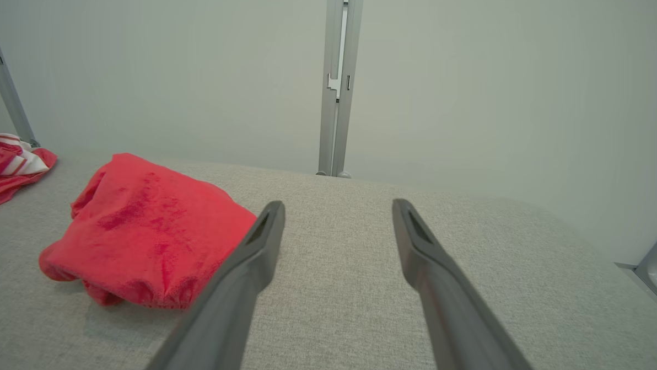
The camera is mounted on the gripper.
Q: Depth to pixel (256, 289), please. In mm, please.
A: 79 mm
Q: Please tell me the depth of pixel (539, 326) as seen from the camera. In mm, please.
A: 239 mm
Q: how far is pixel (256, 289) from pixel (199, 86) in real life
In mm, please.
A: 788 mm
